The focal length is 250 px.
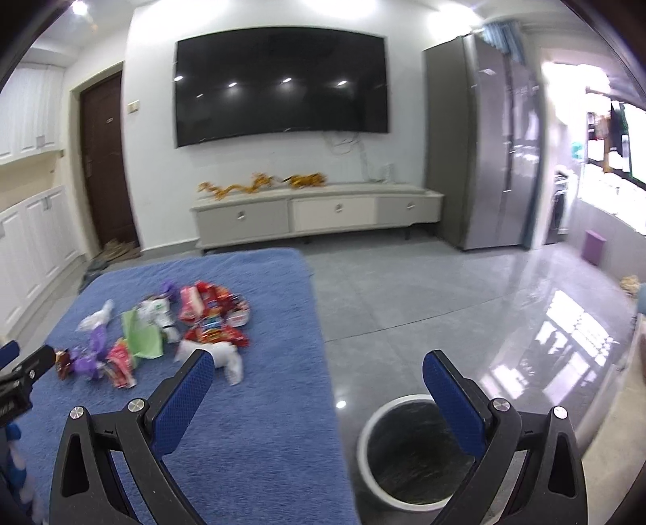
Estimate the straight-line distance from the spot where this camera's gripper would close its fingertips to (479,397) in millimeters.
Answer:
83

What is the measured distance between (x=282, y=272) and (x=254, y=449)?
1.076 ft

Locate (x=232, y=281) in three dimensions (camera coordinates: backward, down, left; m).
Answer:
(-0.443, -0.001, 0.160)

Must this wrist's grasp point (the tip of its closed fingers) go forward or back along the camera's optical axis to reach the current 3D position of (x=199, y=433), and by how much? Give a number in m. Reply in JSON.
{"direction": "forward", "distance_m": 0.065}

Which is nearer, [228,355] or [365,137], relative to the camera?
[228,355]

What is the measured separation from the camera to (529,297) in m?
1.150

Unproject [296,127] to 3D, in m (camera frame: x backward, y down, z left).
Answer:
(-1.480, -1.072, 0.151)

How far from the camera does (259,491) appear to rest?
149 millimetres

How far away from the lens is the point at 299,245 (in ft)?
5.881

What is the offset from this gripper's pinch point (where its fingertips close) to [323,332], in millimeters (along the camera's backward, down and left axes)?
(-890, 175, -19)

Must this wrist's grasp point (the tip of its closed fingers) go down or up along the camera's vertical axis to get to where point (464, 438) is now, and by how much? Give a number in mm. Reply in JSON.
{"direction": "down", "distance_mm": 19}

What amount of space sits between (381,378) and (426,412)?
0.365m

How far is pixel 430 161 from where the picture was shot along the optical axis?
1.792 metres

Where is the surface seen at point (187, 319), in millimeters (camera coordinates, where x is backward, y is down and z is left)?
(-333, 56, 197)

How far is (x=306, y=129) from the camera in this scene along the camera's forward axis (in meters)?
1.505

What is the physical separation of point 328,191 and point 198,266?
1.263 metres

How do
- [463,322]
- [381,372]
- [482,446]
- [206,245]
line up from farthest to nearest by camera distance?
[206,245] → [463,322] → [381,372] → [482,446]

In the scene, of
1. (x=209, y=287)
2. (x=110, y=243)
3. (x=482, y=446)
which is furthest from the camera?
(x=110, y=243)

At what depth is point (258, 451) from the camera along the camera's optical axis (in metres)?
0.185

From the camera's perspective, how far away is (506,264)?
1526 mm

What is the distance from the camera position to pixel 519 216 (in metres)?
1.620

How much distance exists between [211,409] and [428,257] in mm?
1682

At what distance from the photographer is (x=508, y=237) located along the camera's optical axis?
170.5 centimetres

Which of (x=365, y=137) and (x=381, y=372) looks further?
(x=365, y=137)

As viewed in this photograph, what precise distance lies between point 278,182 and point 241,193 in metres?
0.279

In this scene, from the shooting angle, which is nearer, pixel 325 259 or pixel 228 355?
pixel 228 355

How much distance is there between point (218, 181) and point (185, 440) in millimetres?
1764
